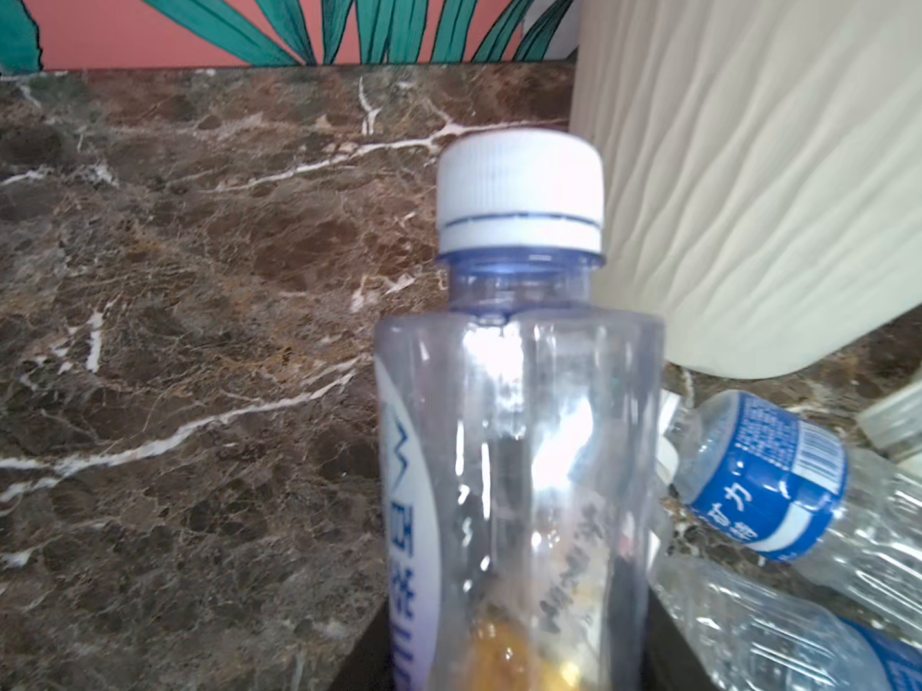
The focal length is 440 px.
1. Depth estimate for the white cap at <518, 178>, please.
approx. 6.4 cm
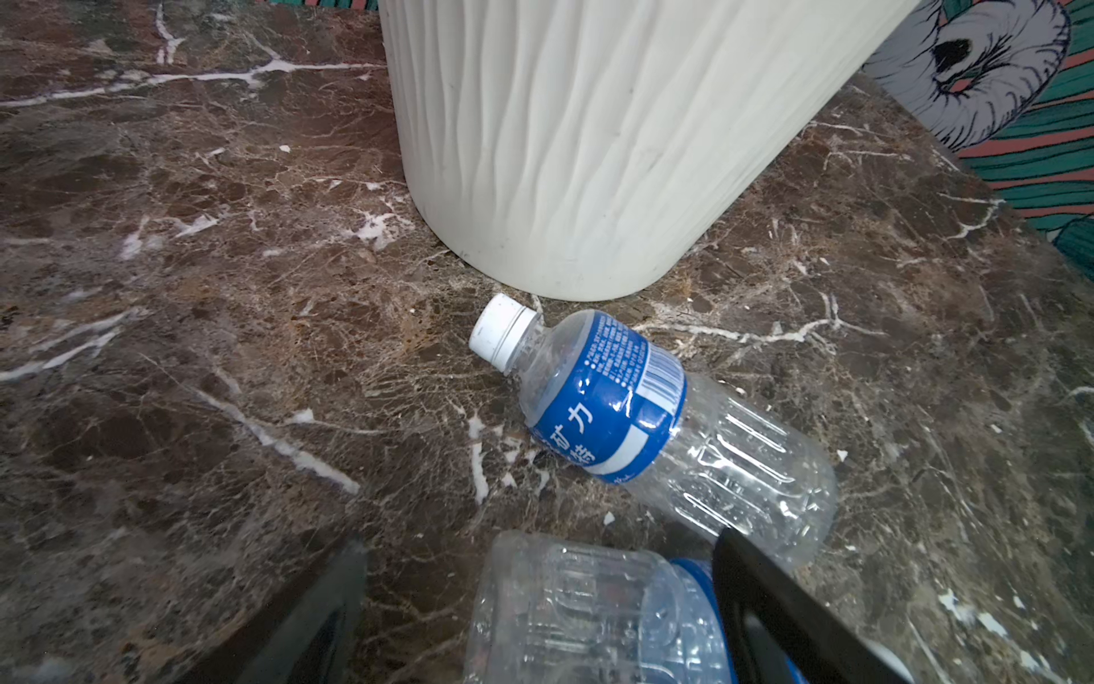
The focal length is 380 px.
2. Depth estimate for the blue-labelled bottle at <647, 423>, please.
approx. 14.8 cm
